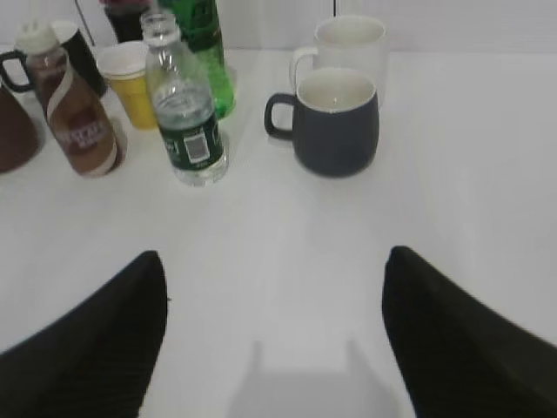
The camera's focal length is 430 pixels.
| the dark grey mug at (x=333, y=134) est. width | 118 millimetres |
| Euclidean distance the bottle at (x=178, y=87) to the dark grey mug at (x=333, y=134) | 142 millimetres |
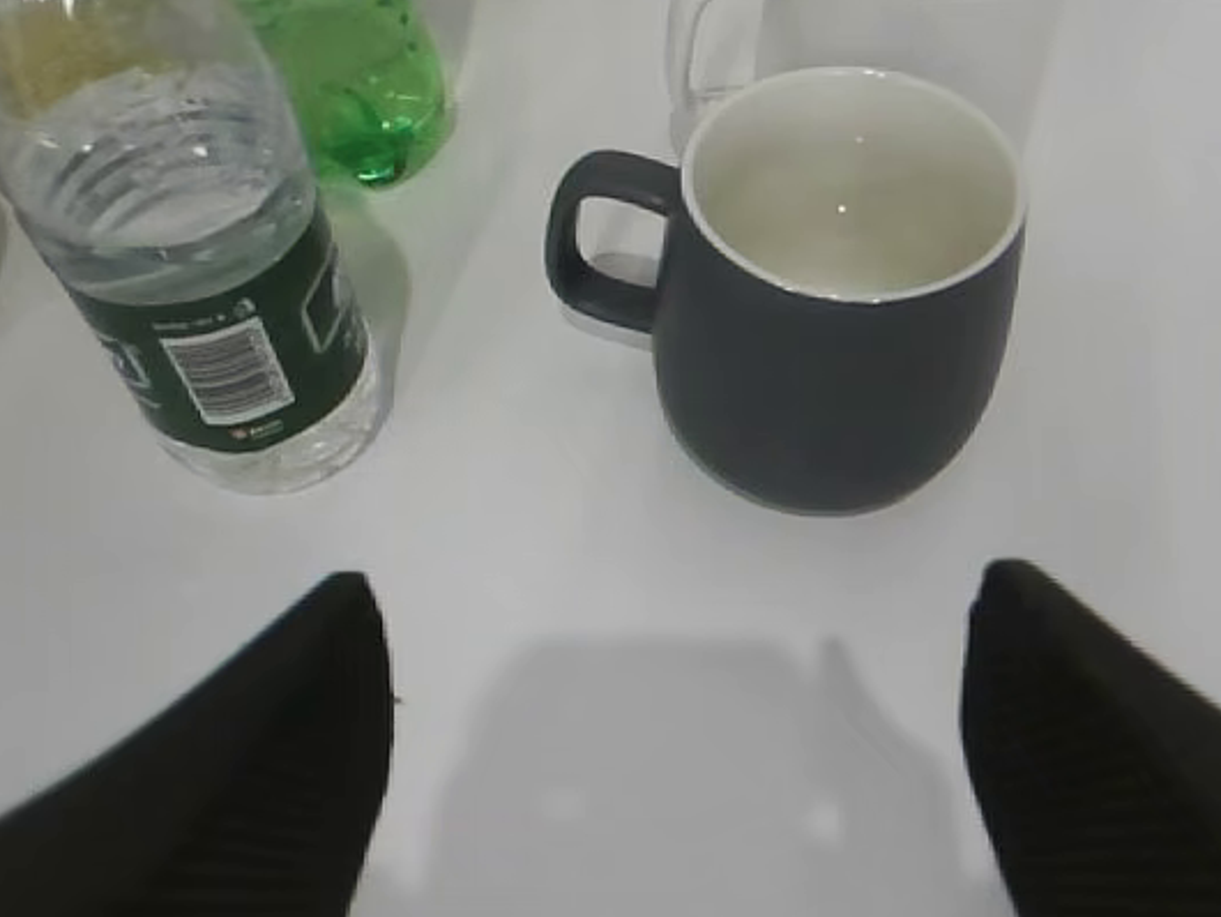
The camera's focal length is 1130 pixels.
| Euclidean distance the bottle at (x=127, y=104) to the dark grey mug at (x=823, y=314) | 133 millimetres |
